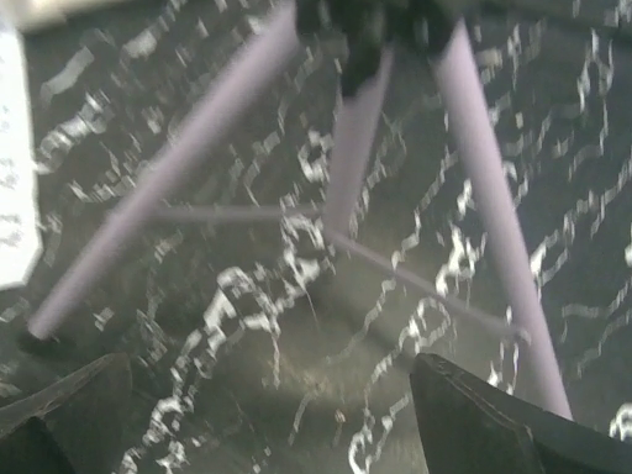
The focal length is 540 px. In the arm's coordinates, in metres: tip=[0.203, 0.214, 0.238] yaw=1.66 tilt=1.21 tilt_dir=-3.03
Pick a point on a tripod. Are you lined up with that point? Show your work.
Tripod: at (416, 22)
Going straight down, the gripper lands at: (275, 432)
Offset right in the image ≈ 0.054 m
Offset up in the image ≈ 0.106 m
Image right, in the arm's axes = (cos(yaw), sin(yaw)) = (cos(1.66), sin(1.66)) = (-0.089, 0.996)
Image up, in the arm's axes = (-sin(yaw), cos(yaw)) = (-0.996, -0.089)
Move = offset right × image right + offset up × image up = 0.054 × (-0.089, 0.996) + 0.106 × (-0.996, -0.089) = (-0.110, 0.044) m
New position = tip + move = (0.203, 0.214) + (-0.110, 0.044) = (0.093, 0.258) m
Distance to move = √((-0.110)² + 0.044²) = 0.118 m
Lined up (within 0.02 m)? 0.118 ≥ 0.02, so no
